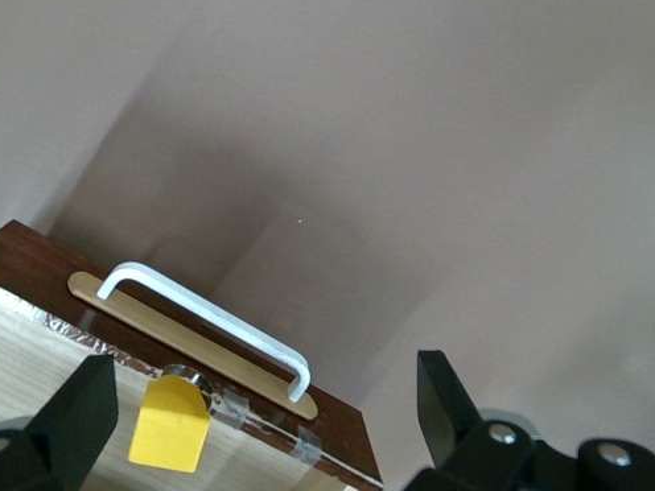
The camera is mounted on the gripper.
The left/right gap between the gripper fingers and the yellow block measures 7.8 cm left.
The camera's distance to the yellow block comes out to 35.7 cm.
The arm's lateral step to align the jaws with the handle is 9.9 cm left.
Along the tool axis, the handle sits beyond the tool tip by 17.8 cm.
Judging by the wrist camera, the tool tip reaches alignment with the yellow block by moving down.
